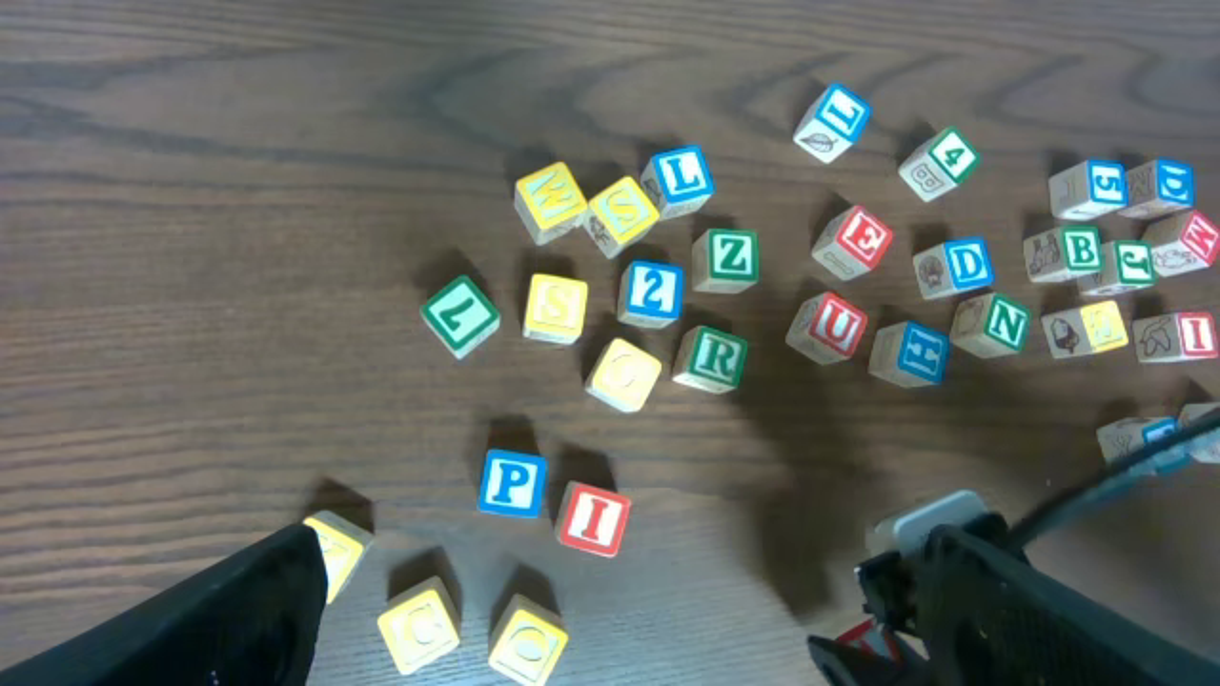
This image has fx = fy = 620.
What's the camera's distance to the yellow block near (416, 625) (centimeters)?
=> about 29.1cm
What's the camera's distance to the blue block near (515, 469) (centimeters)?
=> about 31.1cm
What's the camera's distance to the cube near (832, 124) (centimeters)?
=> about 37.9cm
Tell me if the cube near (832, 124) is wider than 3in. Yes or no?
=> no
